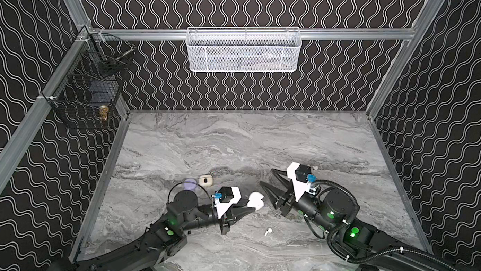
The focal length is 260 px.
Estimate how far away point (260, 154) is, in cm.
108.3
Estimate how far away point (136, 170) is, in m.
1.036
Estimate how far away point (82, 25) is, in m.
0.899
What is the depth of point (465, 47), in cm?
75.3
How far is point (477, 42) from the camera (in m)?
0.710
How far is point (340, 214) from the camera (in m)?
0.536
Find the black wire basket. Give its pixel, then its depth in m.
(87, 96), 0.955 m
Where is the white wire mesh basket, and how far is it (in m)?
(208, 49), 1.039 m
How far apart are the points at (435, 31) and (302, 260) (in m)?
0.883
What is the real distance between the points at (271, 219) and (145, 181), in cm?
49.8
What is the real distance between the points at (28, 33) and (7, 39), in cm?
8.5
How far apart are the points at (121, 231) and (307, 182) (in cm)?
66.3
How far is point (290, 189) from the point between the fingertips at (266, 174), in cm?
8.6
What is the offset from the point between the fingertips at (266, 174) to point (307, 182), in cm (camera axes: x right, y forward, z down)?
7.8, -10.9, 0.2
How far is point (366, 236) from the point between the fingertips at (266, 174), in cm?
26.6
